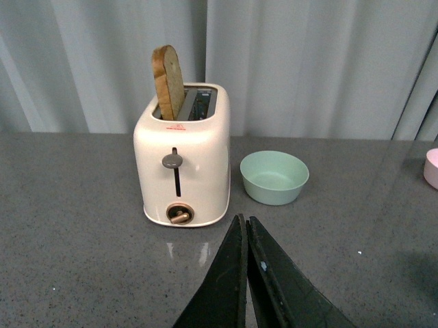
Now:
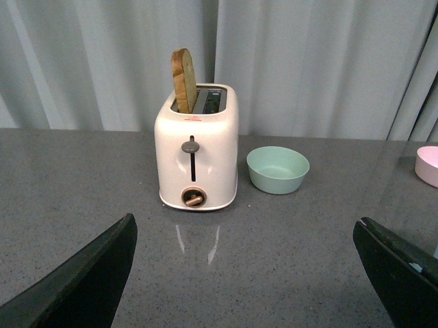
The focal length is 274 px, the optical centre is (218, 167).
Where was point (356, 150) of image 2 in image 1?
[359, 152]
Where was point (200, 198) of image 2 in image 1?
[187, 215]
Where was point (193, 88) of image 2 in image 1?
[179, 89]
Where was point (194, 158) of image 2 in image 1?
[178, 171]
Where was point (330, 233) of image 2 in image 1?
[332, 251]
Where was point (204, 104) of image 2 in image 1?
[192, 108]
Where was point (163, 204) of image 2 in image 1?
[148, 219]
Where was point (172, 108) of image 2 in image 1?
[154, 114]
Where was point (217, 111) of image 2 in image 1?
[205, 116]
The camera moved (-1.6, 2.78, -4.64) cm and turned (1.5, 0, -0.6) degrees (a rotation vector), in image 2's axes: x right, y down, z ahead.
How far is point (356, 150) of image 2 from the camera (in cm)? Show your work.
In image 1: (359, 152)
Lens distortion: small
Corrected for the turn = (359, 152) rotated by (-1.5, 0, 0.6) degrees = (359, 161)
Parallax in y = 161 - 150 = 11 px
Pixels from centre = 161 - 167 = -6 px
Depth = (focal length * move down - pixels from centre * move ahead) / parallax = (274 * 2.78 - (-6) * (-4.64)) / 11 = (761.72 - 27.84) / 11 = 733.88 / 11 = 66.7 cm
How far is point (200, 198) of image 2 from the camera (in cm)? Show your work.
In image 1: (187, 215)
Lens distortion: small
Corrected for the turn = (187, 215) rotated by (-1.5, 0, 0.6) degrees = (186, 222)
Parallax in y = 222 - 198 = 24 px
Pixels from centre = 222 - 167 = 55 px
Depth = (focal length * move down - pixels from centre * move ahead) / parallax = (274 * 2.78 - 55 * (-4.64)) / 24 = (761.72 - (-255.2)) / 24 = 1016.92 / 24 = 42.4 cm
